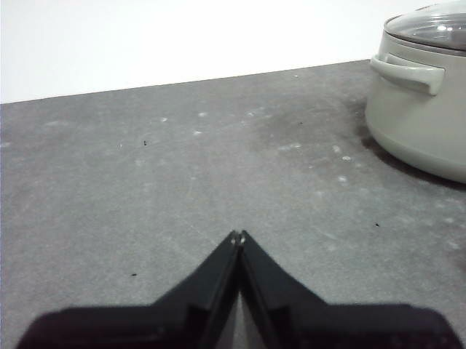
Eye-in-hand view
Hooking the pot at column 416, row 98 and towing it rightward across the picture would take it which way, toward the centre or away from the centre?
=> Away from the centre.
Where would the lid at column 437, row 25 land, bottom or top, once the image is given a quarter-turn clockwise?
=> Bottom.
